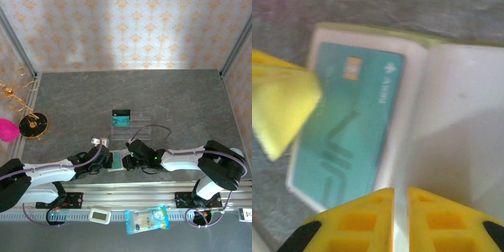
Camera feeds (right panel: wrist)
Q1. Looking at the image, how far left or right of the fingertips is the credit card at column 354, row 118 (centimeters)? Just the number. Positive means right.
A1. -2.3

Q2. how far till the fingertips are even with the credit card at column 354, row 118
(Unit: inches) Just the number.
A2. 1.1

